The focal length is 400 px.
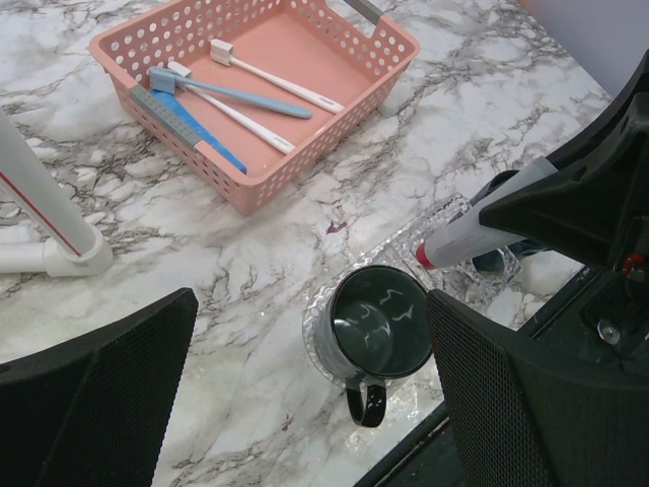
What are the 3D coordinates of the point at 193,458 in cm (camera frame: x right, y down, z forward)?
(-11.0, 17.1, 32.2)

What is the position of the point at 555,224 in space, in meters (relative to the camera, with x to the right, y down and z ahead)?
(0.134, -0.014, 0.232)

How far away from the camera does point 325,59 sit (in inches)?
20.88

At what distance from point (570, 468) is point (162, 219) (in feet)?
1.290

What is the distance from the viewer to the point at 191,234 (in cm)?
39.5

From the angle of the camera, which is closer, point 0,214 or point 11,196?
point 11,196

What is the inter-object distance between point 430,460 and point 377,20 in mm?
485

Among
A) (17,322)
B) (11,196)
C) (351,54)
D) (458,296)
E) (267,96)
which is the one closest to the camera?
(11,196)

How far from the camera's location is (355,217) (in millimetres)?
451

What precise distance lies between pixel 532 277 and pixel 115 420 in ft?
1.608

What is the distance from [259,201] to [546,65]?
57.7 cm

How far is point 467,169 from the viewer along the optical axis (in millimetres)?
524

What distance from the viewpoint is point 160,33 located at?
41.0 centimetres

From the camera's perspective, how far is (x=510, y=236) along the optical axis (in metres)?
0.268

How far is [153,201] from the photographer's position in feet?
1.309

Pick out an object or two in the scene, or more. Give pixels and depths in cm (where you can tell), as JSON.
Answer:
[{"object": "pink perforated plastic basket", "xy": [305, 154]}, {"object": "red collar", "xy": [424, 256], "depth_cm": 34.9}, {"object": "long-handled plastic toothbrushes", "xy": [255, 99], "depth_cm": 45.8}]

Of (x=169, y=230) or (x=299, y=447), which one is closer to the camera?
(x=299, y=447)

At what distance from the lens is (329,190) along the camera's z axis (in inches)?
17.98
